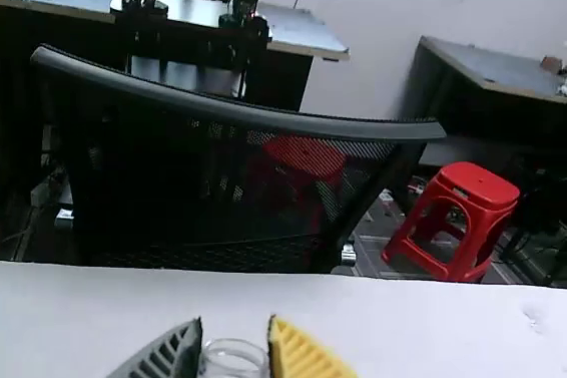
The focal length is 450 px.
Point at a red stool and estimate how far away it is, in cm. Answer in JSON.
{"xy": [485, 198], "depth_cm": 180.0}
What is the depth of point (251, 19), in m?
1.178
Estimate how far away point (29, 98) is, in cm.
185.7
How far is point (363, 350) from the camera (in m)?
0.508
